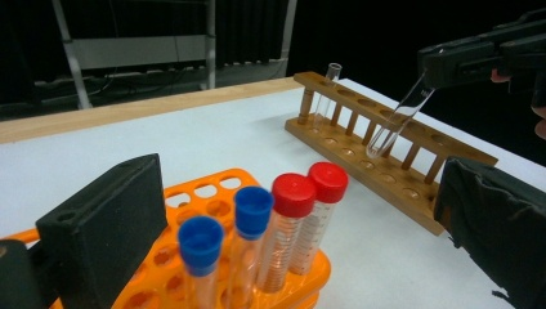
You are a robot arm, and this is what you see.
I need to know: is the wooden rack near column 361, row 103 over 200 mm from the camera? Yes or no?
yes
Which sits further from the lens, the orange rack near column 218, row 184 or the spot at column 119, row 173? Answer in a sentence.
Given the spot at column 119, row 173 and the orange rack near column 218, row 184, the farther one from the lens is the orange rack near column 218, row 184.
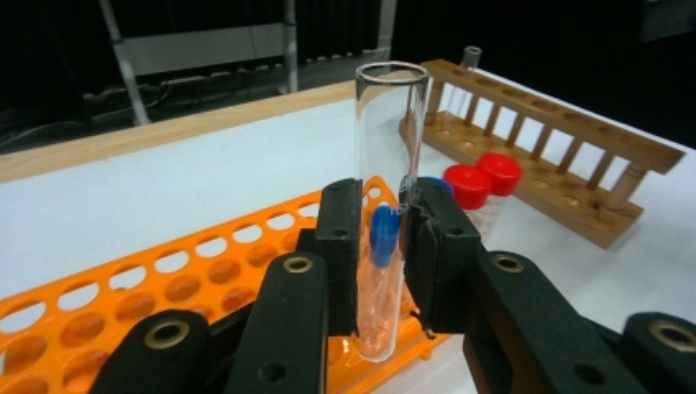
I need to know: is the spot at column 220, row 168 over 700 mm from the camera? Yes or no?
no
Which sits further from the lens, the spot at column 160, row 97 or the spot at column 225, row 345? Answer in a sentence.
Given the spot at column 225, row 345 and the spot at column 160, row 97, the farther one from the lens is the spot at column 160, row 97.
